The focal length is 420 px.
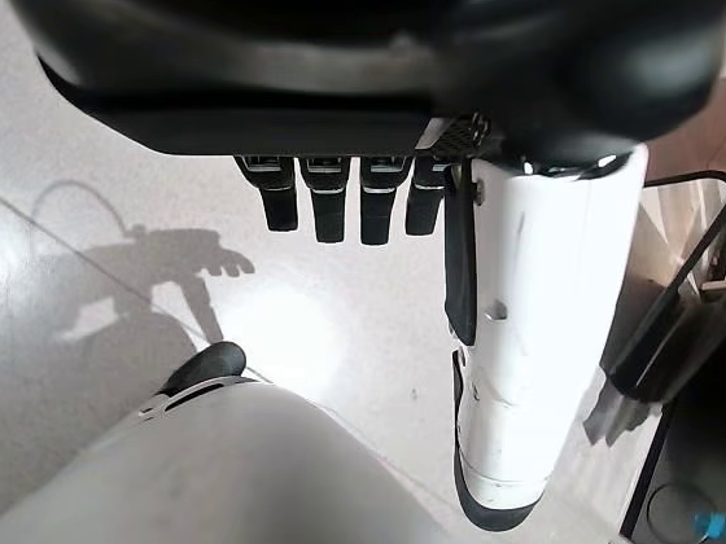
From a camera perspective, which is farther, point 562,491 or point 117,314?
point 562,491

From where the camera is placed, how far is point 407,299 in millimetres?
640

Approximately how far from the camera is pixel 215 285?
536mm

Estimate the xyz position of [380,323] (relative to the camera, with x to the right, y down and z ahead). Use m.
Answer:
(0.026, 0.075, 0.620)

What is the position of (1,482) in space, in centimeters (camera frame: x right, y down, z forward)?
(-38.9, 22.7, 44.7)

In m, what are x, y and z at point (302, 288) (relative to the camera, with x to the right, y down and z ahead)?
(-0.084, 0.022, 0.579)

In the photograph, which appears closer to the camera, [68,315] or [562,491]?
[68,315]

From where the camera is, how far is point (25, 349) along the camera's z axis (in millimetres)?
457

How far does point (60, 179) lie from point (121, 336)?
19.3 cm

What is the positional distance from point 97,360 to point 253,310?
0.602ft

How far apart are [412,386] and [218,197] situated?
0.388 meters

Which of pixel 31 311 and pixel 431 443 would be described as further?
pixel 431 443

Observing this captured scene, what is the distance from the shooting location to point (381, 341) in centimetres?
61.9

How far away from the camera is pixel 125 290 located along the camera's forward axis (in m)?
0.496

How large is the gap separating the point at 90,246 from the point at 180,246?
0.097 m

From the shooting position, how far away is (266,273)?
562 millimetres

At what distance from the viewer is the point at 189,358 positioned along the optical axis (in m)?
0.520

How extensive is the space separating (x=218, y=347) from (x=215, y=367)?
0.036m

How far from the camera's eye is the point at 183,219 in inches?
20.74

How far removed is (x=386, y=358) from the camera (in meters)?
0.620

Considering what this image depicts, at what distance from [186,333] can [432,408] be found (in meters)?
0.373
